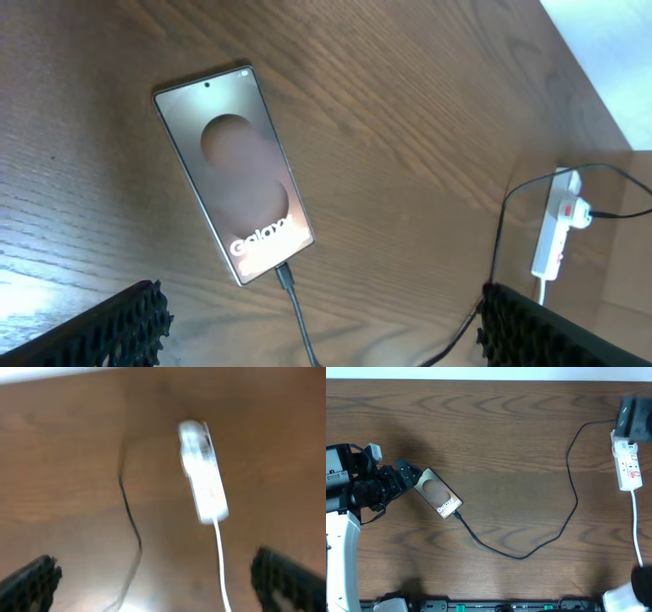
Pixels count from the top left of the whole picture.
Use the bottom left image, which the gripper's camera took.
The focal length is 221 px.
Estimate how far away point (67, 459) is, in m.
0.51
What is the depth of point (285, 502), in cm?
49.3
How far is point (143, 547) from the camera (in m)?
0.48
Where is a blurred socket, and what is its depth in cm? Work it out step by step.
Location: (203, 483)
Edge pixels: (198, 518), (228, 511)
Span in the image = √((228 - 198)² + (518 - 511)²) = 31 px
True span ≈ 6.5 cm
Distance = focal length · true span / span in the image = 221 · 6.5 / 31 = 46.3 cm
